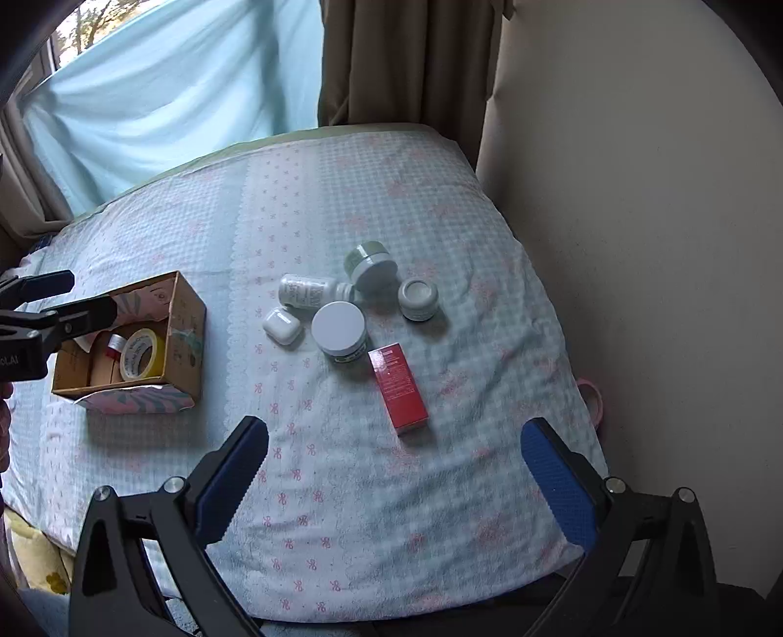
Prompt: To get the bottle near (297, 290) to the red box near (406, 407), which way does it have to go in the frame: down or up?
Response: down

Prompt: Does the red box near (406, 407) come in wider than 3 inches? Reply YES or NO.
Response: NO

Prompt: To end up at the bottle, should the tape roll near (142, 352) be nudged left or right?
Response: right

Prompt: With respect to the cardboard box near (161, 304), what is the relative position of the bottle near (297, 290) along the camera's left/right, up/down and forward/back axes? (in inches)
Response: 9.7 right / 0.4 up / 0.7 forward

Prompt: Imagine someone sliding the red box near (406, 407) over to the cardboard box near (161, 304). Right or left, in the image?
Response: left

